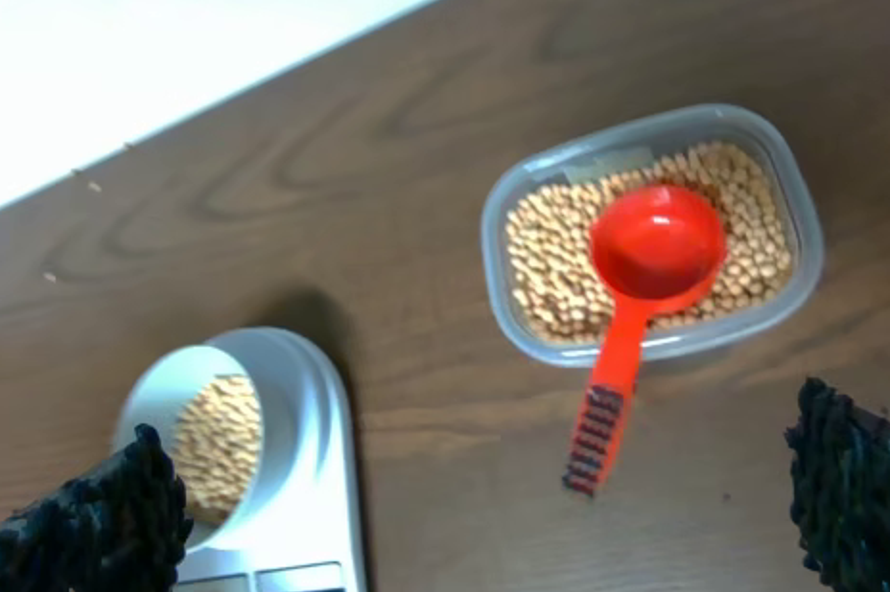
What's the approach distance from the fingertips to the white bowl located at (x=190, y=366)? 10.4 inches
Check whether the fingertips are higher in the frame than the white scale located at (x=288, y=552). yes
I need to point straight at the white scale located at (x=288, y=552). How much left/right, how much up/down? 4.4 inches to the left, 10.5 inches down
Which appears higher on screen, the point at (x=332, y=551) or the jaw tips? the jaw tips
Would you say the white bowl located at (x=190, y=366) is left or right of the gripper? left
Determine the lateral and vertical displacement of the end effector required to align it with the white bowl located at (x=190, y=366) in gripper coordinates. 7.1 inches to the left, 6.6 inches down
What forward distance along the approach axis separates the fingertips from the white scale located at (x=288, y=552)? 8.0 inches
